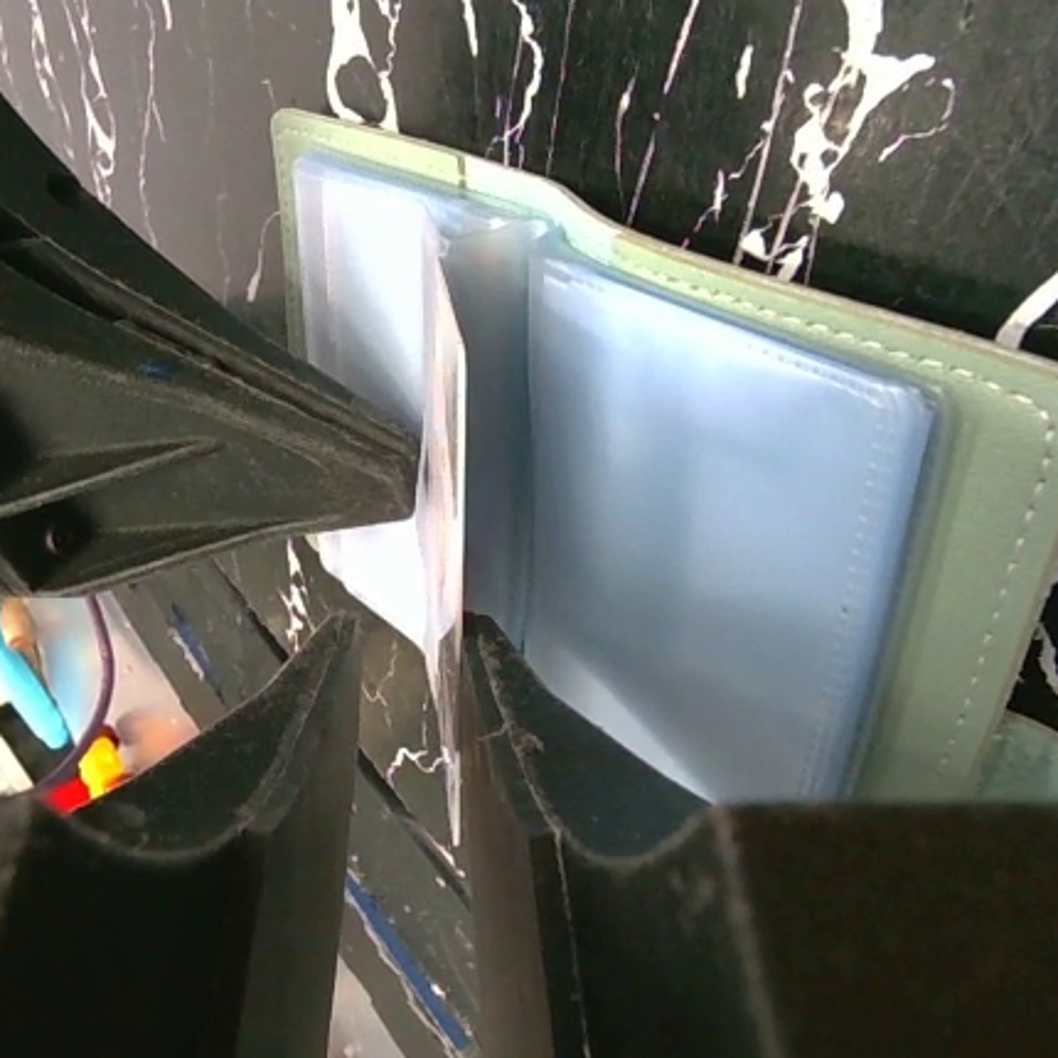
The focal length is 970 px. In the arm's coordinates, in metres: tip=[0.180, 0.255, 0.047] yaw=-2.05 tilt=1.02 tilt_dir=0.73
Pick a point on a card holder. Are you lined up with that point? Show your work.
Card holder: at (768, 508)
Going straight down, the gripper lands at: (506, 598)
Error right in the image ≈ 0.041 m
Error up in the image ≈ 0.037 m
Image right, in the arm's axes = (cos(yaw), sin(yaw)) = (cos(-2.05), sin(-2.05)) = (-0.461, -0.887)
Image up, in the arm's axes = (-sin(yaw), cos(yaw)) = (0.887, -0.461)
Move = error right × image right + error up × image up = 0.041 × (-0.461, -0.887) + 0.037 × (0.887, -0.461) = (0.014, -0.053) m
Goal = tip + move = (0.180, 0.255) + (0.014, -0.053) = (0.194, 0.202) m
Distance to move = √(0.014² + (-0.053)²) = 0.055 m
Lined up (within 0.02 m)? 0.055 ≥ 0.02, so no
